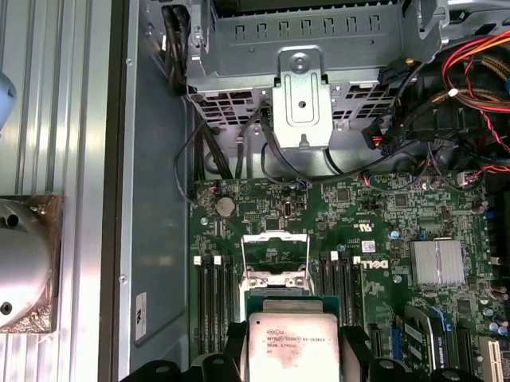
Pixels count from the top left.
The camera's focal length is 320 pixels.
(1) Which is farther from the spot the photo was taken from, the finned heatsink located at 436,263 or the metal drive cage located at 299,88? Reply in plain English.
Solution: Comparing how far the finned heatsink located at 436,263 and the metal drive cage located at 299,88 are from the camera, the farther is the finned heatsink.
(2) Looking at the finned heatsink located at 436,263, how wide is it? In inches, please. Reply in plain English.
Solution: The estimated width of the finned heatsink located at 436,263 is 1.8 in.
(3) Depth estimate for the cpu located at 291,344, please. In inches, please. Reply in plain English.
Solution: The cpu located at 291,344 has a depth from the camera of 5.5 in.
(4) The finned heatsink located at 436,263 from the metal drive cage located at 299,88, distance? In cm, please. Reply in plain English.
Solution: The vector from the finned heatsink located at 436,263 to the metal drive cage located at 299,88 has a length of 21.2 cm.
